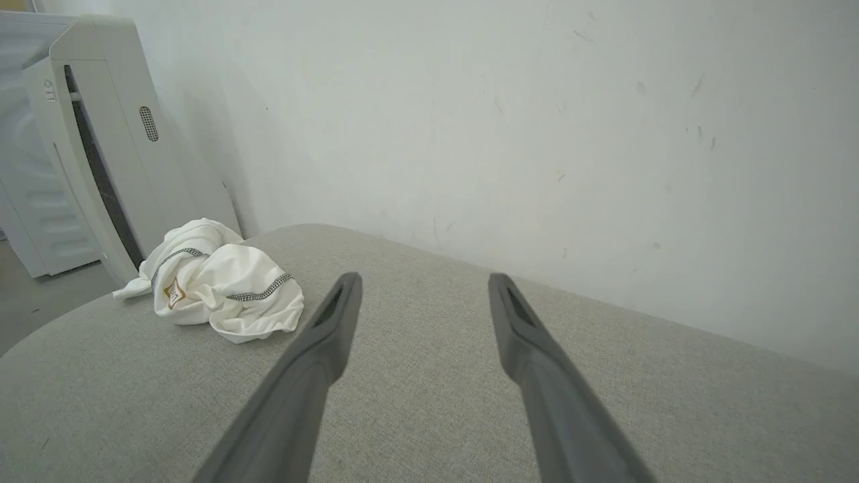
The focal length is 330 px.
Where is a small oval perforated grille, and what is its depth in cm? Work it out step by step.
Location: (144, 109)
Edge pixels: (143, 106), (154, 141)
Size in the image = √((154 - 143)² + (141 - 106)²) = 37 px
True size ≈ 8.8 cm
Depth = focal length · true size / size in the image = 330 · 8.8 / 37 = 78.5 cm
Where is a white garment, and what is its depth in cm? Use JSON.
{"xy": [216, 282], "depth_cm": 34.6}
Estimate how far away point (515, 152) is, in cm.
54.5
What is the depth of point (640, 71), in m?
0.41
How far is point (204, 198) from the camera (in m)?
1.02
